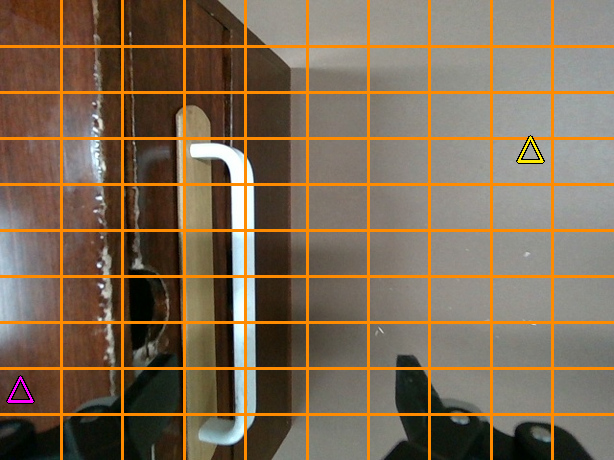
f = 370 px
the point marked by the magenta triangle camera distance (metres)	0.17
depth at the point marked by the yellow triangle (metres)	0.28
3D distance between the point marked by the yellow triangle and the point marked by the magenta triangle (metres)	0.35
